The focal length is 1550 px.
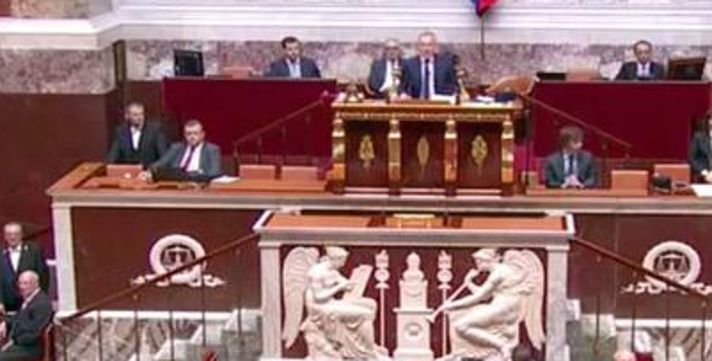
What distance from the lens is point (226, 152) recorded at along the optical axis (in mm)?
15809

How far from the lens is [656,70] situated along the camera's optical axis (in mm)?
15574

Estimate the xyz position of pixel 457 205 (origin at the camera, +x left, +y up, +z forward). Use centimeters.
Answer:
(-89, -22, 1352)

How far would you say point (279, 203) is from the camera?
13.8 m

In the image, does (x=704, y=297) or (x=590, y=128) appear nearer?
(x=704, y=297)

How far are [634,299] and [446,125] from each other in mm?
2330

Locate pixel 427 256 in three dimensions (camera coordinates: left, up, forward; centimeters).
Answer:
(-58, -62, 1261)

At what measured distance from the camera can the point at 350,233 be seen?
12.5 metres

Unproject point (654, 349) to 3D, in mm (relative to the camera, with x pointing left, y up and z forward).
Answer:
(-2651, -1499, 13628)

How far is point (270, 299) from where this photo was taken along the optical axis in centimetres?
1258

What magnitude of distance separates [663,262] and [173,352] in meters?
4.43

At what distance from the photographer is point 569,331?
13352 millimetres

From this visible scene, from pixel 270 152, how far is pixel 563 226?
410cm

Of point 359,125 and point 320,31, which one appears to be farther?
point 320,31

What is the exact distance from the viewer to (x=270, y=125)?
15.3 meters

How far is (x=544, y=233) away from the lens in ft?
40.4

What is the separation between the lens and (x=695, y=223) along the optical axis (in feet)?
44.9

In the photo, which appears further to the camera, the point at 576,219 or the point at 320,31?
the point at 320,31

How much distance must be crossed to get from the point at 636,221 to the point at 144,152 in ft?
15.6

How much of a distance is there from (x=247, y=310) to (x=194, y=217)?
972mm

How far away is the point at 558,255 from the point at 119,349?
4.31 metres
